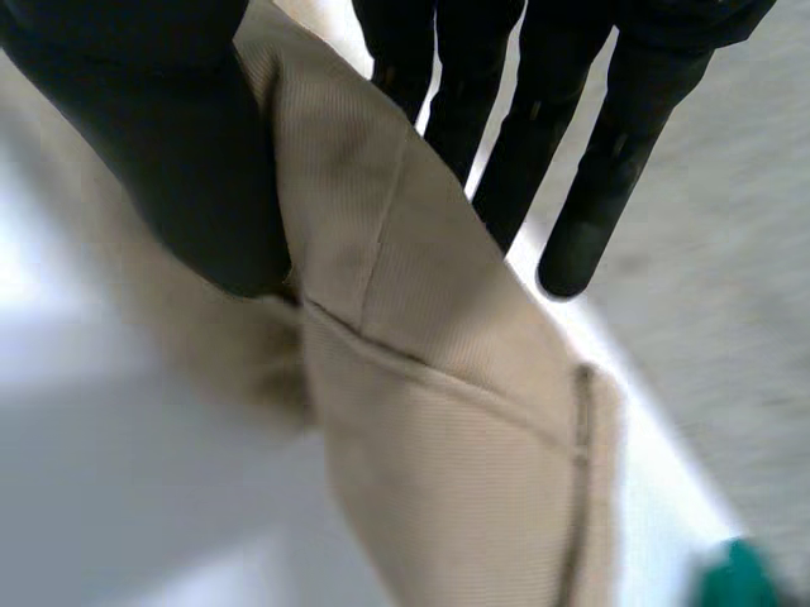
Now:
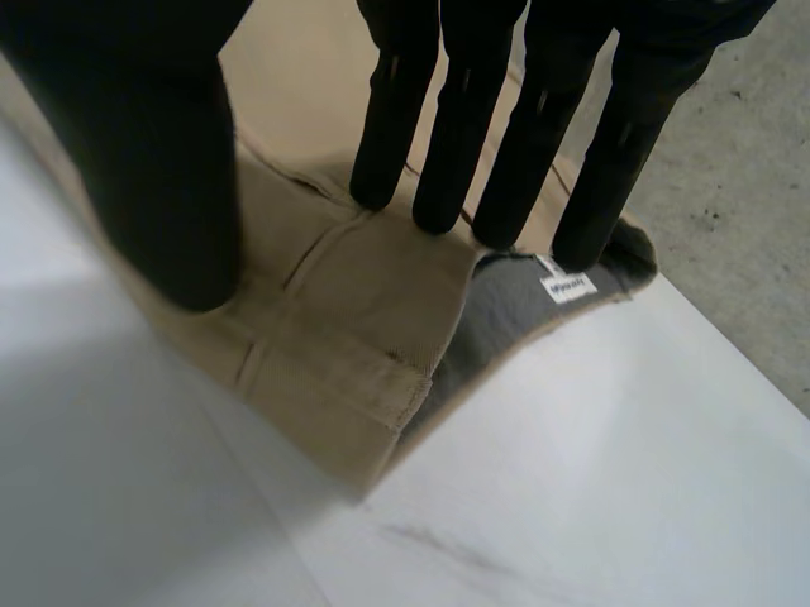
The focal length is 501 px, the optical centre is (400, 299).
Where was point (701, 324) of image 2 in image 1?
[609, 351]
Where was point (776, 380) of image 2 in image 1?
[667, 414]
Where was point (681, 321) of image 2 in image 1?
[588, 342]
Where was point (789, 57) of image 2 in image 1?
[710, 137]
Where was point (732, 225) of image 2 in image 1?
[649, 271]
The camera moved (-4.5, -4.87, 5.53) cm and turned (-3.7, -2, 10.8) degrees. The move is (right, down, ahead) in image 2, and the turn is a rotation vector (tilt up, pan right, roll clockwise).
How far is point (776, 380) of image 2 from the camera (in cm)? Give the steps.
In image 1: (667, 414)
Lens distortion: small
With the camera's turn undone = (667, 414) rotated by (3.7, 2, -10.8) degrees = (701, 329)
Parallax in x = 701 - 776 = -75 px
Pixels from centre = 701 - 400 = 301 px
Depth = (focal length × move right - pixels from centre × move ahead) / parallax = (501 × (-4.5) - 301 × 5.53) / (-75) = (-2254.5 - 1664.53) / (-75) = -3919.03 / (-75) = 52.3 cm
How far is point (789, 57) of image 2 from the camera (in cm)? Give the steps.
In image 1: (710, 137)
Lens distortion: small
With the camera's turn undone = (710, 137) rotated by (3.7, 2, -10.8) degrees = (703, 36)
Parallax in x = 703 - 789 = -86 px
Pixels from centre = 703 - 400 = 303 px
Depth = (focal length × move right - pixels from centre × move ahead) / parallax = (501 × (-4.5) - 303 × 5.53) / (-86) = (-2254.5 - 1675.59) / (-86) = -3930.09 / (-86) = 45.7 cm
